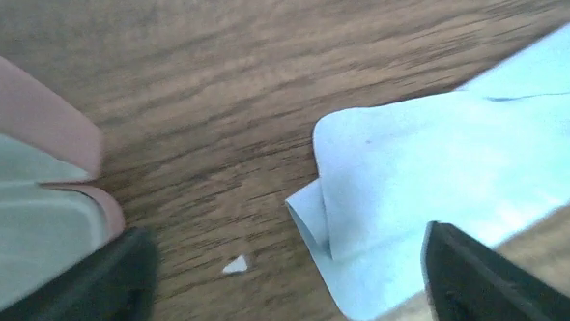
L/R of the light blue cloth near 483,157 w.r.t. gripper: right
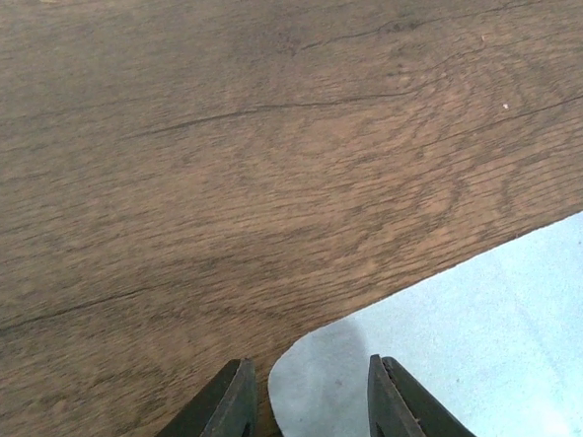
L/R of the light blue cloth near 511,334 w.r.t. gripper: right
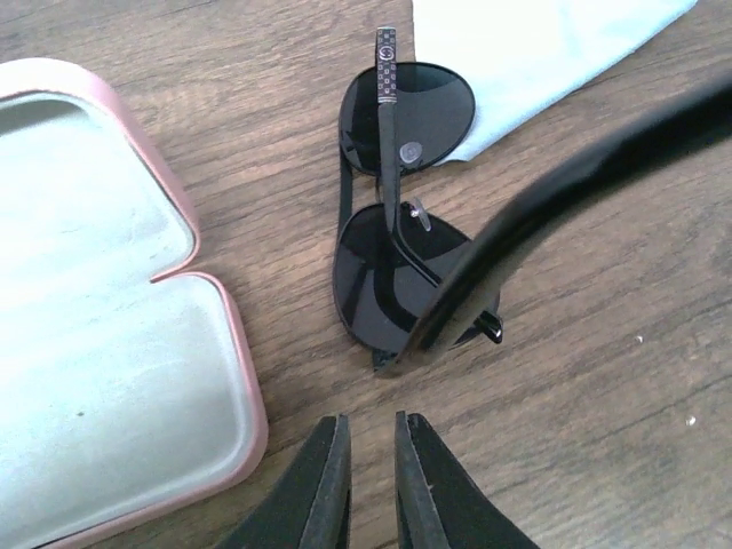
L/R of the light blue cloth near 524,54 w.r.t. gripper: right
